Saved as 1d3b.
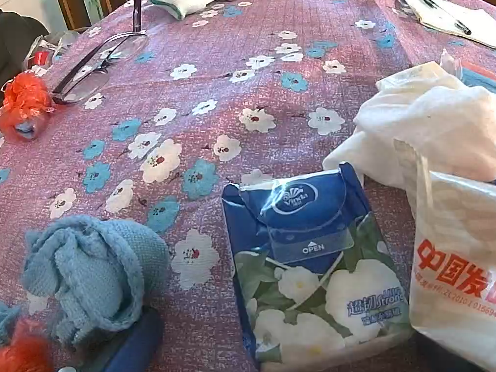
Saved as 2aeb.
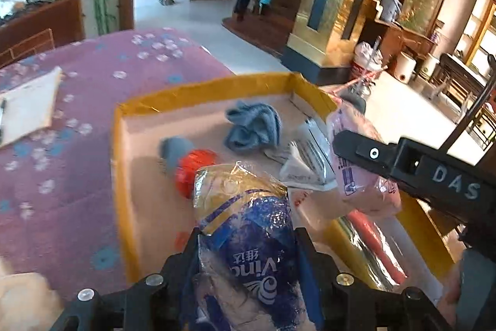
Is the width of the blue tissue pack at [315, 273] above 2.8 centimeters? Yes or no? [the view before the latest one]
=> Yes
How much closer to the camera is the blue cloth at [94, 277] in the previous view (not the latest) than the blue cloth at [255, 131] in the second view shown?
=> 14.7 centimeters
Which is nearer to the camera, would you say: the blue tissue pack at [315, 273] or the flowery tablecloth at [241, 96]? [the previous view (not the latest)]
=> The blue tissue pack
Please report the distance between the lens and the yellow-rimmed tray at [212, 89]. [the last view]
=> Approximately 26.2 centimeters
